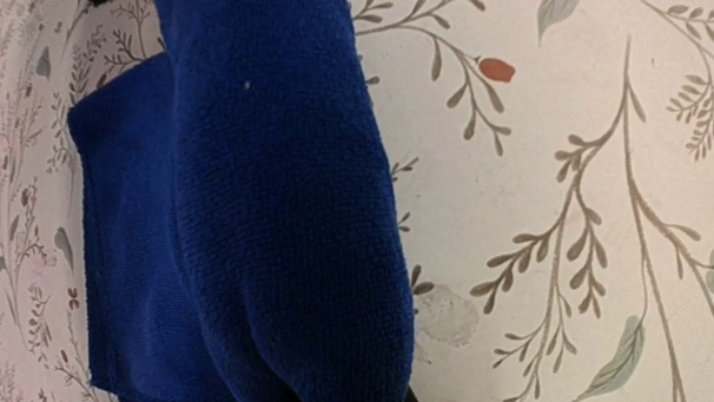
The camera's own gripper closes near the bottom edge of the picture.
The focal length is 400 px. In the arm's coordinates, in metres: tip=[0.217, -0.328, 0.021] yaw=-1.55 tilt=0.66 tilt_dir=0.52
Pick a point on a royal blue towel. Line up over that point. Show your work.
Royal blue towel: at (248, 278)
Where the gripper would land: (374, 369)
Offset right in the image: about -0.010 m
Offset up in the image: about 0.032 m
Image right, in the arm's axes = (cos(yaw), sin(yaw)) = (cos(-1.55), sin(-1.55)) = (0.021, -1.000)
Image up, in the arm's axes = (-sin(yaw), cos(yaw)) = (1.000, 0.021)
Move = offset right * image right + offset up * image up = -0.010 * (0.021, -1.000) + 0.032 * (1.000, 0.021) = (0.032, 0.011) m
Target = tip + move = (0.217, -0.328) + (0.032, 0.011) = (0.249, -0.317) m
Distance to move = sqrt(0.032^2 + 0.011^2) = 0.034 m
Lined up before the move (within 0.02 m)? 0.034 >= 0.02, so no
